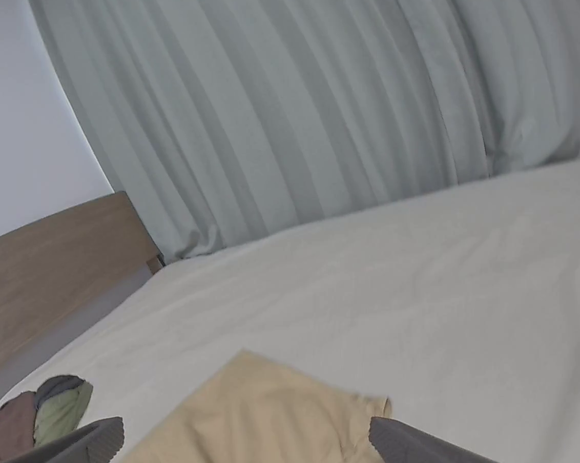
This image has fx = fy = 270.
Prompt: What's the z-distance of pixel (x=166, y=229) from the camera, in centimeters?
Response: approx. 121.7 cm

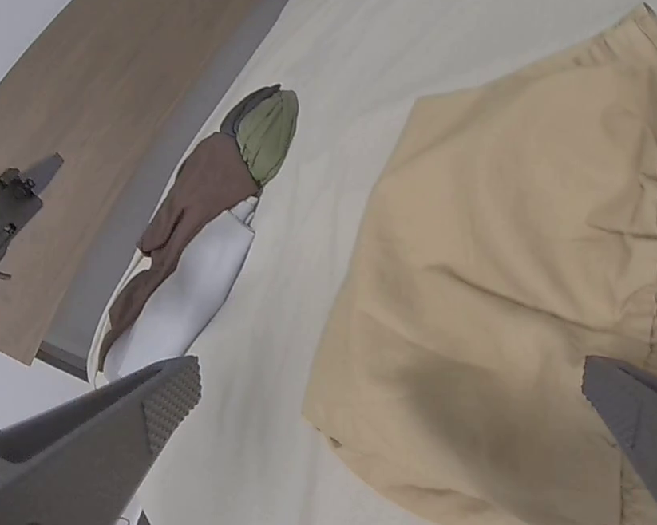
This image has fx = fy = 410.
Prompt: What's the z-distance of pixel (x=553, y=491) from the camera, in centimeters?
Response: approx. 12.9 cm

